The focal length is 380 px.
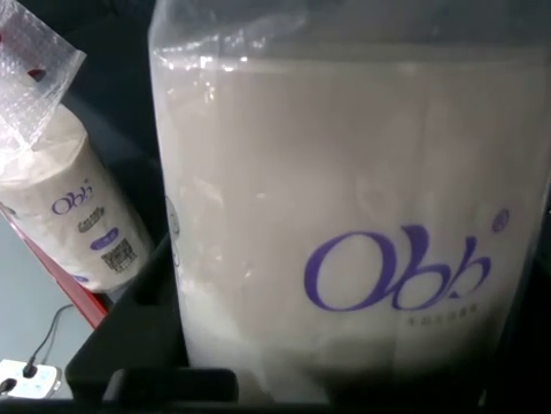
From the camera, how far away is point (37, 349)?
1280 millimetres

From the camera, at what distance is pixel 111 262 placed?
33.9 cm

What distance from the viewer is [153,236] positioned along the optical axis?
0.403m

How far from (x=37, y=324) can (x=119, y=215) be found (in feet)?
4.140

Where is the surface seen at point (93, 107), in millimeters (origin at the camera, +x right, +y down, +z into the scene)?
(-252, -139, 544)

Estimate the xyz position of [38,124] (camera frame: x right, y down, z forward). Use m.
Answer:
(-0.144, -0.050, 0.240)

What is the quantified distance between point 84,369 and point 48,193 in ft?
0.714

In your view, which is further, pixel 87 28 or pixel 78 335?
pixel 78 335

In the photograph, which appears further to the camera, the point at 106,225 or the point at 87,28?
the point at 87,28

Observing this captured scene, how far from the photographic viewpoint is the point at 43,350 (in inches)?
50.49

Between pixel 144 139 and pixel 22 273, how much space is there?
122.7 centimetres

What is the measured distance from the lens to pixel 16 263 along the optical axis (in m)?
1.446

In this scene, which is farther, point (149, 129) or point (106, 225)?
point (149, 129)

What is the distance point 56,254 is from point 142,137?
23.1 centimetres

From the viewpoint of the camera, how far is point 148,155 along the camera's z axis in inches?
18.94

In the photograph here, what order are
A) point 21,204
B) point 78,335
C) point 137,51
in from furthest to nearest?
1. point 78,335
2. point 137,51
3. point 21,204

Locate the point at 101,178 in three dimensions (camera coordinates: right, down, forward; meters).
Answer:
(-0.129, -0.021, 0.293)

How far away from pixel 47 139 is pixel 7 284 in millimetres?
1447

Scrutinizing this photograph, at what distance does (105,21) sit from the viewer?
684 millimetres

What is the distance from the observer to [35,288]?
54.63 inches

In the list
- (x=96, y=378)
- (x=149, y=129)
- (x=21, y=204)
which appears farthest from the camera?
(x=149, y=129)

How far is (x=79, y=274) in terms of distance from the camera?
1.111 ft

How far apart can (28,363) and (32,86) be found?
1.300 metres
